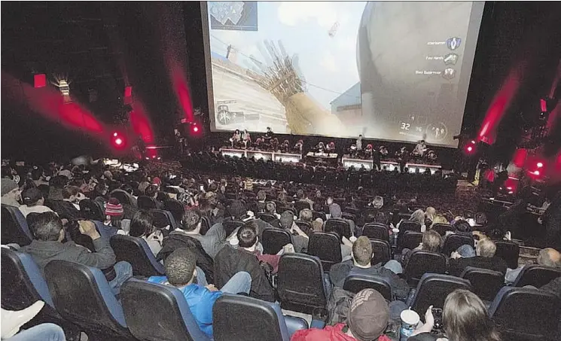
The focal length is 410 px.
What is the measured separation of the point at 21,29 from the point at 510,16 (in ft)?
44.4

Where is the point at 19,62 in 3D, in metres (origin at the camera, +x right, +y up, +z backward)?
(-6.85, 2.82, -10.74)

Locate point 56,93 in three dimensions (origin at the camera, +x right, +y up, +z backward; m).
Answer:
(-6.64, 2.27, -12.12)

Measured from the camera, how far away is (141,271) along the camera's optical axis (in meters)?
4.38

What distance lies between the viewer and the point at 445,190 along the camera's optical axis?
39.8ft

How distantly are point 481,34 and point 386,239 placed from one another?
9131mm

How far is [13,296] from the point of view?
11.8 feet

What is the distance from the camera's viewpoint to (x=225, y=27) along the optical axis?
1426cm

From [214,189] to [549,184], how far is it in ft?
28.9

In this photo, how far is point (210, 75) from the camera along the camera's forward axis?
50.4 feet

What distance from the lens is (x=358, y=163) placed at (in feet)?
45.4

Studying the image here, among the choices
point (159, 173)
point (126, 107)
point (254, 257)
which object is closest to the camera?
point (254, 257)

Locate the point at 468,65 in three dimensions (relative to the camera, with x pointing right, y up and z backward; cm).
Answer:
(558, 314, -1220)

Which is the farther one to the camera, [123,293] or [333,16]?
[333,16]

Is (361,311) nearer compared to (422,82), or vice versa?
(361,311)

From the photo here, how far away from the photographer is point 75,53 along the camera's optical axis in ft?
40.3

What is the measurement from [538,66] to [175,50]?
40.0 feet

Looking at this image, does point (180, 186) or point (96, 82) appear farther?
point (96, 82)

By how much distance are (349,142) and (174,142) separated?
22.2 feet

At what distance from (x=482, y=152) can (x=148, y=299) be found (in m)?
12.6

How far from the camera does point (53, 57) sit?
11.6m

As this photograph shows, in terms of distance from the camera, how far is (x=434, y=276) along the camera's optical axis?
3.57 meters

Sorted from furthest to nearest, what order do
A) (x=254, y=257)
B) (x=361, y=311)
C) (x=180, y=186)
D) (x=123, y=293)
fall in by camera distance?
(x=180, y=186) > (x=254, y=257) > (x=123, y=293) > (x=361, y=311)
